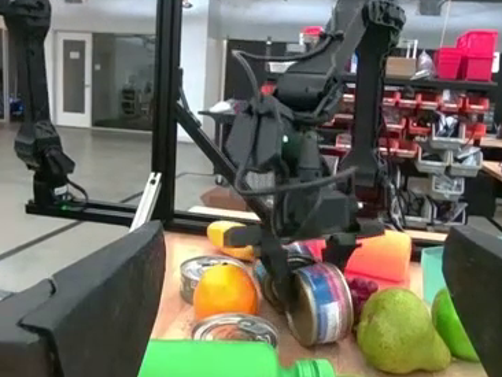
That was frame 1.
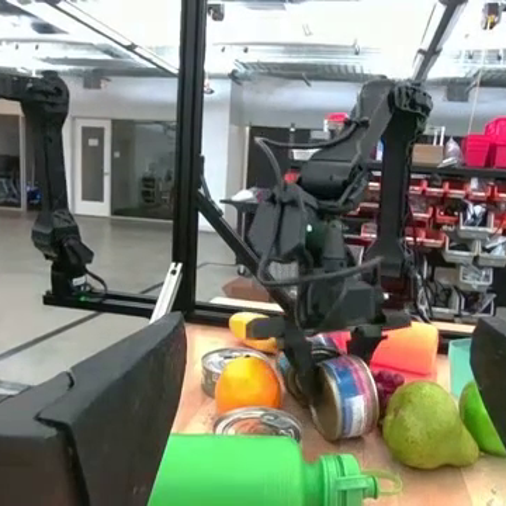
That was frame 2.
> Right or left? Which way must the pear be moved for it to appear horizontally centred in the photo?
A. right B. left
B. left
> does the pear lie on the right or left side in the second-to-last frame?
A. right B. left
A. right
